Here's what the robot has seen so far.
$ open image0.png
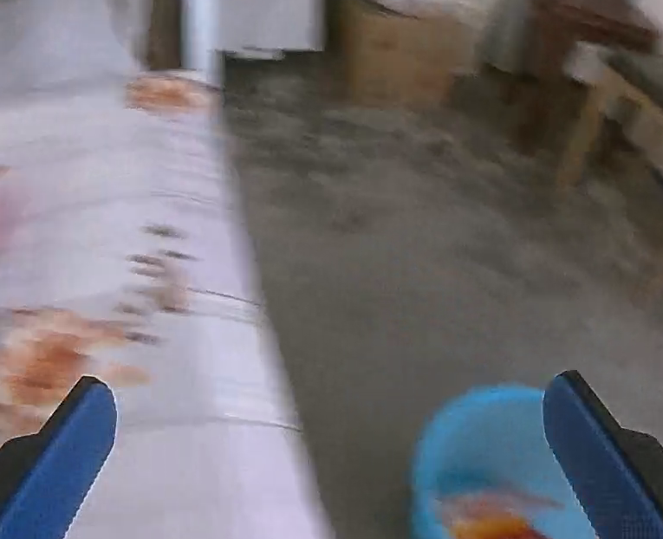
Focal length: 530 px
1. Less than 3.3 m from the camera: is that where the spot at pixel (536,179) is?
Yes.
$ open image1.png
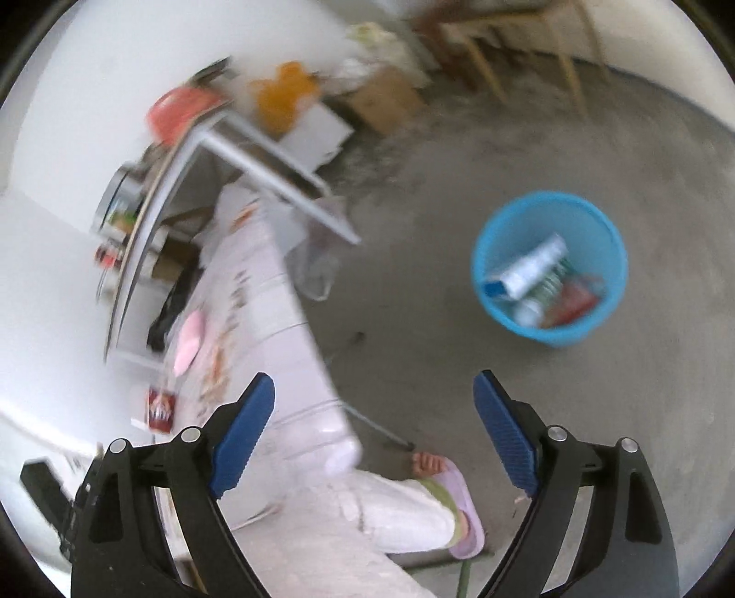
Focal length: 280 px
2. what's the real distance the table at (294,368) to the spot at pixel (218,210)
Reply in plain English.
Straight-line distance, the table at (294,368) to the spot at pixel (218,210): 1.308 m.
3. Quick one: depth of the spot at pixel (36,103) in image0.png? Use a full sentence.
The spot at pixel (36,103) in image0.png is at a depth of 0.491 m.
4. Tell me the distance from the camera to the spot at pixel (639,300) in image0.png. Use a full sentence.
The spot at pixel (639,300) in image0.png has a depth from the camera of 1.066 m.
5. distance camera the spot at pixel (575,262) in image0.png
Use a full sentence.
The depth of the spot at pixel (575,262) in image0.png is 1.128 m.
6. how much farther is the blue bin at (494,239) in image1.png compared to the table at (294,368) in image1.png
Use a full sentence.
The camera's distance to the blue bin at (494,239) in image1.png is greater than its distance to the table at (294,368) in image1.png by 0.212 m.
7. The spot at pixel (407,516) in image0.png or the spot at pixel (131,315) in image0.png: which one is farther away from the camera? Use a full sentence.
Measured from the camera, the farther of the spot at pixel (407,516) in image0.png and the spot at pixel (131,315) in image0.png is the spot at pixel (407,516) in image0.png.
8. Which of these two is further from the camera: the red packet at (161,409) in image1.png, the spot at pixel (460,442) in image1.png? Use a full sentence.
Comparing how far the red packet at (161,409) in image1.png and the spot at pixel (460,442) in image1.png are from the camera, the farther is the spot at pixel (460,442) in image1.png.
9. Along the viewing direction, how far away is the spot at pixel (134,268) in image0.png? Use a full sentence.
The picture puts the spot at pixel (134,268) in image0.png at a depth of 0.354 m.
